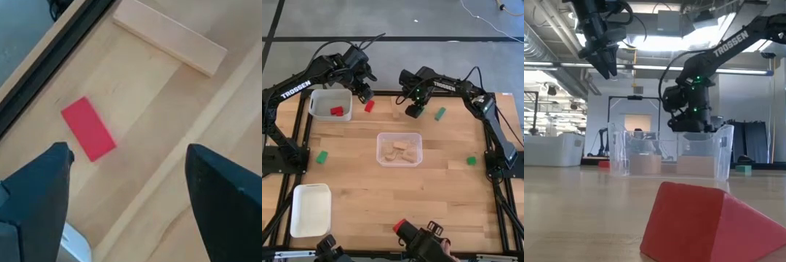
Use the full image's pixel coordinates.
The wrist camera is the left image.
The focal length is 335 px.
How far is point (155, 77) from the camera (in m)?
0.35
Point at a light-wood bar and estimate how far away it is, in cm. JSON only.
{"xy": [170, 36], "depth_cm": 34.8}
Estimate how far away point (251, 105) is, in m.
0.34
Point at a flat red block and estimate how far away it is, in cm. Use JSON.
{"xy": [89, 129], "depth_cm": 33.8}
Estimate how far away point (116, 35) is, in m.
0.36
